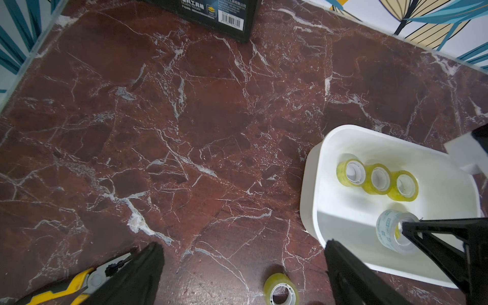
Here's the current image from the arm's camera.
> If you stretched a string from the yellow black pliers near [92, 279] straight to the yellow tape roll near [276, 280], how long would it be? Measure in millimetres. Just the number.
228
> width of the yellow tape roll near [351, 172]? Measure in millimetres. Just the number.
47
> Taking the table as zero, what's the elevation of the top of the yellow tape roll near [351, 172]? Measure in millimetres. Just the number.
21
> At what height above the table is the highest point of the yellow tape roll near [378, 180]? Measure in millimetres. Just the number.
21
